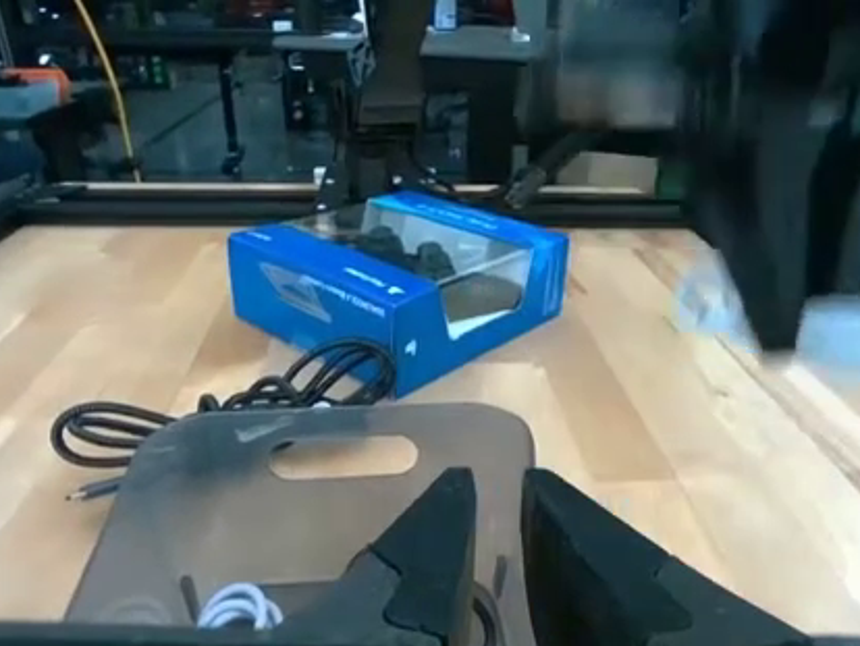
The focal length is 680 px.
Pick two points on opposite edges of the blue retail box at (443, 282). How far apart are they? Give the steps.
Physical size ≈ 23.0 cm
Edge pixels: (260, 328), (565, 253)
Size in pixels = √((565 − 260)² + (328 − 253)²) = 314 px
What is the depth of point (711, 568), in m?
0.30
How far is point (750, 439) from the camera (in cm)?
39.5
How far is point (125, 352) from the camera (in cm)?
46.3
